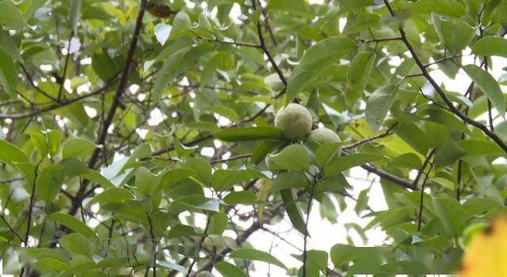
Tell me if the green fruit at <294, 121> would slide into a 9 centimetres opening without touching the sides.
=> yep
What is the depth value of the green fruit at <294, 121>? (in centimeters) Use a full sentence.
=> The distance between the camera and the green fruit at <294, 121> comes out to 113.3 centimetres.
